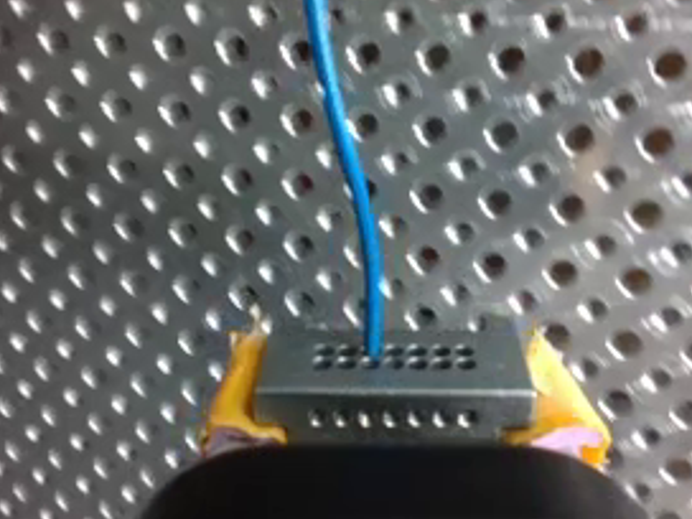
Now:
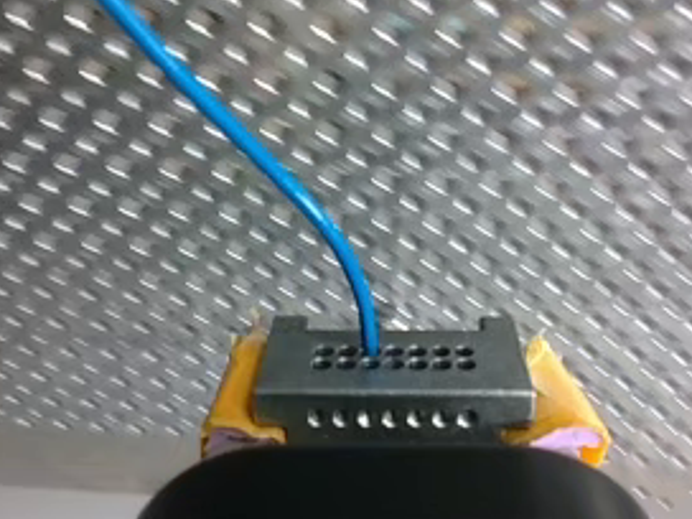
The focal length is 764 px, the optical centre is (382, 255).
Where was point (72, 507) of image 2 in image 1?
out of view
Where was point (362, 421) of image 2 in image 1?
moved
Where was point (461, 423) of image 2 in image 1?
moved
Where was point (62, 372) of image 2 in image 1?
out of view
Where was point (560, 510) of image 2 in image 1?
on the gripper
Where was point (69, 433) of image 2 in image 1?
out of view
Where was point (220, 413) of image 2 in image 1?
on the gripper
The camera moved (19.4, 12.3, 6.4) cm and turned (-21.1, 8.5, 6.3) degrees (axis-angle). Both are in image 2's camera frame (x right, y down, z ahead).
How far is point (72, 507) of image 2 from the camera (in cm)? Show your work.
In image 1: out of view, so can't triangulate
Depth ~ 47.5 cm
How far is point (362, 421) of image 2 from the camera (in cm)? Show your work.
In image 1: it moved, so can't triangulate
Depth ~ 11.6 cm
